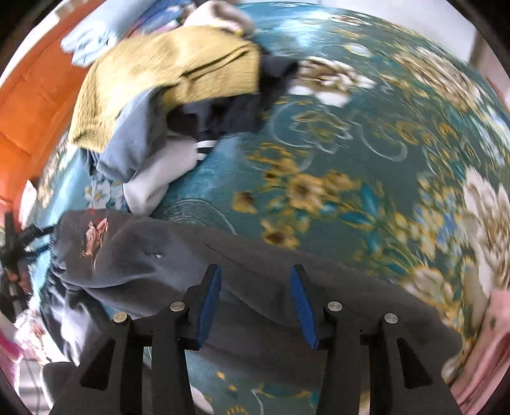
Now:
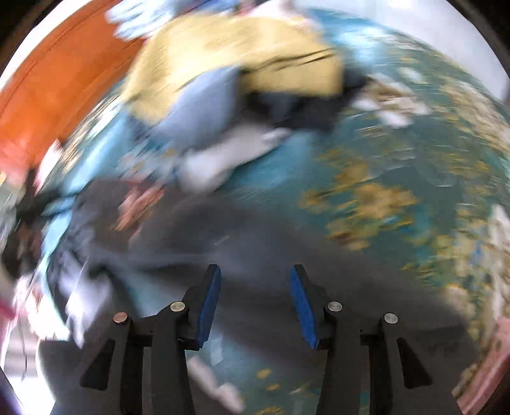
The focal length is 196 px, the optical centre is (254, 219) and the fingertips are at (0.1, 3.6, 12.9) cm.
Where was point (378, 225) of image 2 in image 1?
[318, 215]
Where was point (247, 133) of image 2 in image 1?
[175, 149]
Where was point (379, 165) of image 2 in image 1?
[318, 150]
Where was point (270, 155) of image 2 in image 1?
[202, 164]
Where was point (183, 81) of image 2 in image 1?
[115, 111]
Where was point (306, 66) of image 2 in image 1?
[223, 69]
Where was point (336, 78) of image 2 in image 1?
[250, 74]
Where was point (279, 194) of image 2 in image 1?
[212, 201]
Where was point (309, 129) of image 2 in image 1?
[237, 129]
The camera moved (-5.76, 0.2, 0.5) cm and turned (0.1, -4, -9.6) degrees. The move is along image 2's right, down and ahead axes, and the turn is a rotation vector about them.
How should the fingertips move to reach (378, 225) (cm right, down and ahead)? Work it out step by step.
In image 1: (318, 215)
Lens distortion: too large to triangulate
Depth by eye ≈ 18.4 cm
Right of the camera ≈ 13.6 cm
Down from the camera ≈ 0.6 cm
From the fingertips = (right, down, depth) - fingertips = (13.6, 0.6, 18.4) - (0.1, 3.6, 12.9) = (13.5, -3.0, 5.5) cm
Would closing now pinch that exact spot? no
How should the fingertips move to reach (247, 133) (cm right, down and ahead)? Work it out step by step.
In image 1: (175, 149)
Lens distortion: too large to triangulate
Depth by eye ≈ 22.3 cm
Right of the camera ≈ -0.9 cm
Down from the camera ≈ -10.5 cm
From the fingertips = (right, down, depth) - fingertips = (-0.9, -10.5, 22.3) - (0.1, 3.6, 12.9) = (-1.0, -14.1, 9.4) cm
Would closing now pinch that exact spot? no
